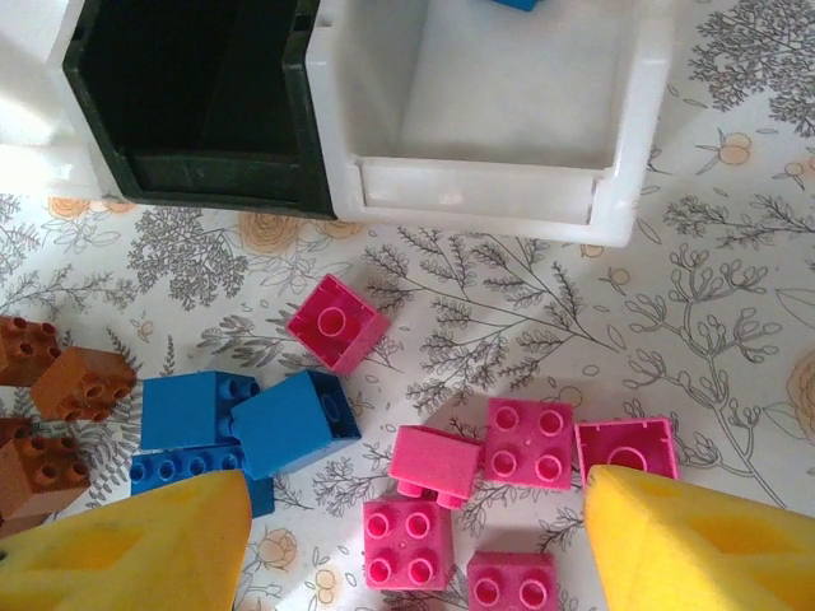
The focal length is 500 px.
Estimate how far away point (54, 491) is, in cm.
23.6
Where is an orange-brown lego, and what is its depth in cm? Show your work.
Position in the image: (85, 381)
Edge pixels: (56, 362), (109, 412)
Apparent size = √((109 - 56)² + (412 - 362)²) = 73 px
Physical size ≈ 3.6 cm
Depth = focal length × physical size / apparent size = 500 × 3.6 / 73 = 24.7 cm
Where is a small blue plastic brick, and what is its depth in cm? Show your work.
Position in the image: (185, 407)
Edge pixels: (198, 373), (201, 446)
Apparent size = √((201 - 198)² + (446 - 373)²) = 73 px
Physical size ≈ 3.1 cm
Depth = focal length × physical size / apparent size = 500 × 3.1 / 73 = 21.2 cm
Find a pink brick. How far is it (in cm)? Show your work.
Position in the image: (527, 446)
Edge pixels: (487, 440), (572, 447)
Apparent size = √((572 - 487)² + (447 - 440)²) = 85 px
Physical size ≈ 3.1 cm
Depth = focal length × physical size / apparent size = 500 × 3.1 / 85 = 18.2 cm
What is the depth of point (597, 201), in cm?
17.7
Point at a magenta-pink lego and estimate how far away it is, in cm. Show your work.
Position in the image: (335, 323)
Edge pixels: (305, 302), (368, 352)
Apparent size = √((368 - 305)² + (352 - 302)²) = 80 px
Physical size ≈ 3.5 cm
Depth = focal length × physical size / apparent size = 500 × 3.5 / 80 = 21.9 cm
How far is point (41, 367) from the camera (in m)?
0.265
